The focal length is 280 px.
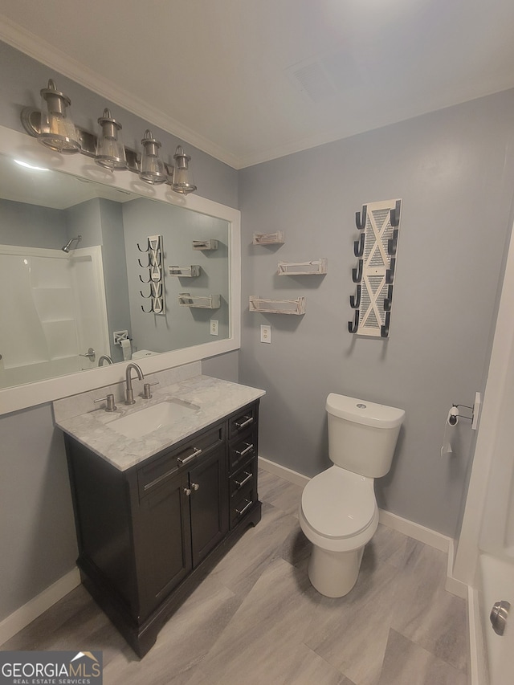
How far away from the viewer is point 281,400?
227 centimetres

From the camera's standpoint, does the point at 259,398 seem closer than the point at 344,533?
No

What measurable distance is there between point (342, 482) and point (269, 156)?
87.0 inches

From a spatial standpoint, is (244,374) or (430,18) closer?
(430,18)

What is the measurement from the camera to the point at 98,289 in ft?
5.28

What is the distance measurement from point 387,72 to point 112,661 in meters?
2.82

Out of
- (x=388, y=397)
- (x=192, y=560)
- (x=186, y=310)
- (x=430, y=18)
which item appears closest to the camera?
(x=430, y=18)

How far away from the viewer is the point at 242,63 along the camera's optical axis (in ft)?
4.05

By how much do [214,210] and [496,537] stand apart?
2.30m

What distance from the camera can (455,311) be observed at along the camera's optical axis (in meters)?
1.52

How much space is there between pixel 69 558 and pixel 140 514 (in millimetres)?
719

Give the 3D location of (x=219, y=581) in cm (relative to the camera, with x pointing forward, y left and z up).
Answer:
(153, 20, -129)

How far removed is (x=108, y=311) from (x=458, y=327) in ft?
6.47

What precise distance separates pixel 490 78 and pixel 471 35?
1.05 ft

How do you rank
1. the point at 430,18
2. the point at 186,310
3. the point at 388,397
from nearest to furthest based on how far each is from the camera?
1. the point at 430,18
2. the point at 388,397
3. the point at 186,310

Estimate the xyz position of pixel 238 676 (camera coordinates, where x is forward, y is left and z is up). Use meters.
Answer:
(1.14, 0.07, -1.35)

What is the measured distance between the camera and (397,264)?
1638mm

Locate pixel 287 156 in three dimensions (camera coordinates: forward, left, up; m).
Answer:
(1.95, -0.21, 1.28)

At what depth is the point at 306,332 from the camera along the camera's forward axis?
6.72 ft

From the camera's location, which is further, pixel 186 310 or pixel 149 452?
pixel 186 310

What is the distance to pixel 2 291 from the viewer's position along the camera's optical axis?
1.24 m

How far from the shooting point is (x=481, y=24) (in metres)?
1.03

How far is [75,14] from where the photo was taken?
102 centimetres
